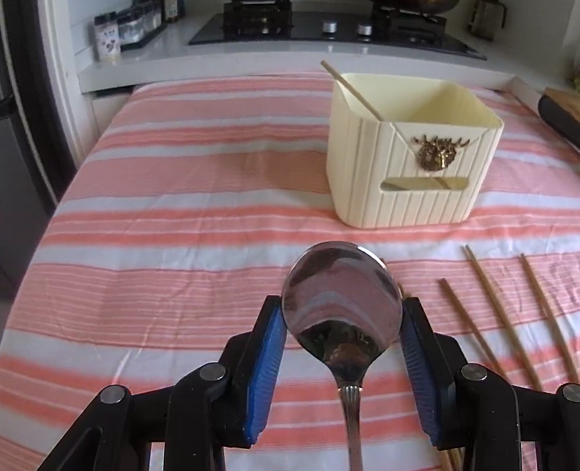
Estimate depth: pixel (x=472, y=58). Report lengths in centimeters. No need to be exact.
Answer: 71 cm
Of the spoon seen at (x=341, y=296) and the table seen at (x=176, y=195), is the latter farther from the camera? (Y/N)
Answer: Y
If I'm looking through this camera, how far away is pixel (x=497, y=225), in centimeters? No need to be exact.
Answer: 35 cm
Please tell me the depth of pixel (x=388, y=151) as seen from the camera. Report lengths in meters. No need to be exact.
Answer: 0.29 m
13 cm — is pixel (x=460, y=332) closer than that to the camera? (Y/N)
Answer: N
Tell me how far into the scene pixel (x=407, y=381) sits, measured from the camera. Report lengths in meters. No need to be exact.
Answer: 0.24 m
